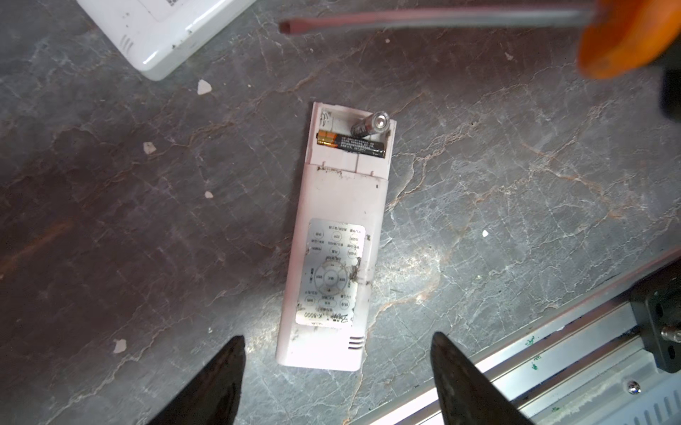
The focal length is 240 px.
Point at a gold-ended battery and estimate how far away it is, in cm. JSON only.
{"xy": [348, 143], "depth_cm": 15.0}
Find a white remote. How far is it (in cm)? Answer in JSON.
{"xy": [344, 188], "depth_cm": 14.9}
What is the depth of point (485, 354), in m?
0.18
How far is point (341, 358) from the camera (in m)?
0.15
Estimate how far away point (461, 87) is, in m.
0.18
